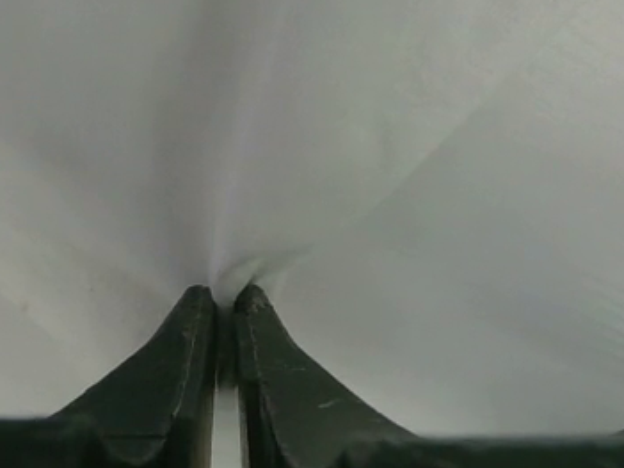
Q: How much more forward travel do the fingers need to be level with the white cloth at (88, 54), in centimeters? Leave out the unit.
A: 3.2
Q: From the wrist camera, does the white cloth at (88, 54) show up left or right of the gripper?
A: left
